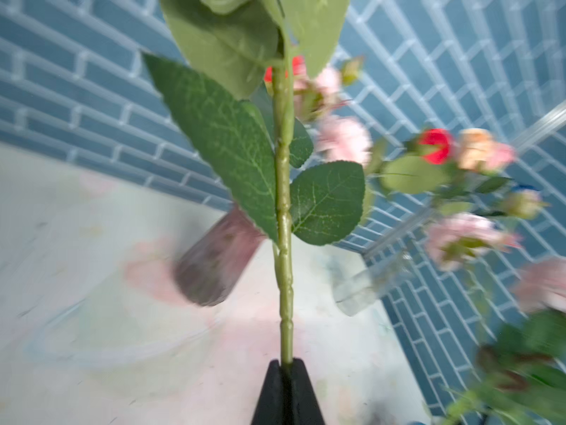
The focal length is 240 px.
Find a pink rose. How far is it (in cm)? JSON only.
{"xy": [344, 140], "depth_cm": 29.6}
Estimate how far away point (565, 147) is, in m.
0.577
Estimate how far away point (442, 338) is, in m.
0.694
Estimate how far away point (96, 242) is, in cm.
37.2
